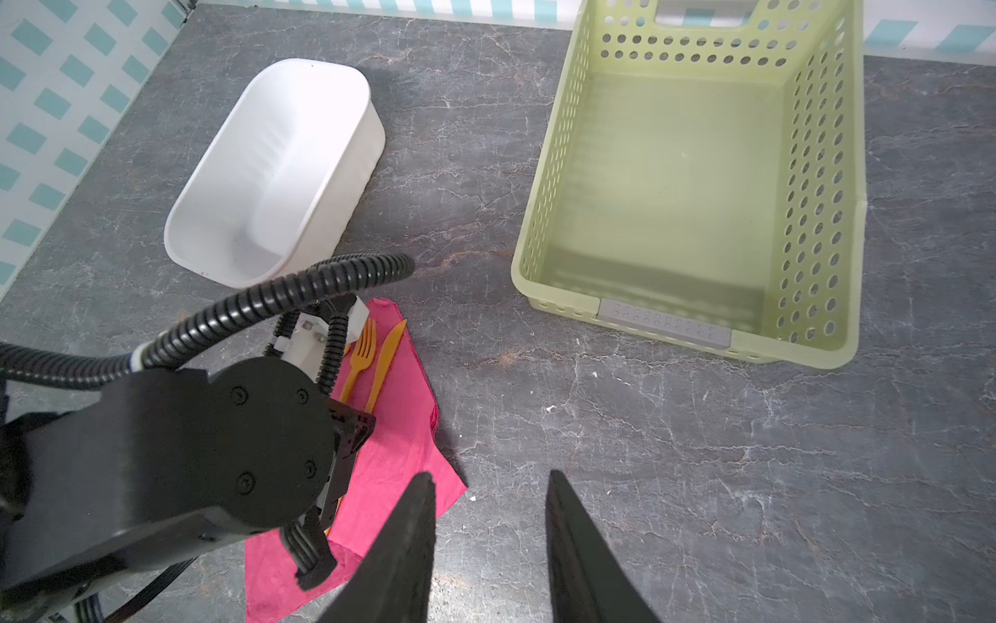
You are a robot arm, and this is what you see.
The answer for where the fork at (361, 357) is vertically in the image relative to the pink paper napkin at (399, 452) is up.
The translation of the pink paper napkin at (399, 452) that puts it where the knife at (389, 347) is, in camera coordinates, is 2 centimeters to the left, 8 centimeters up and 3 centimeters forward.
In image coordinates, the gripper lies on the following side of the fork at (361, 357): right.
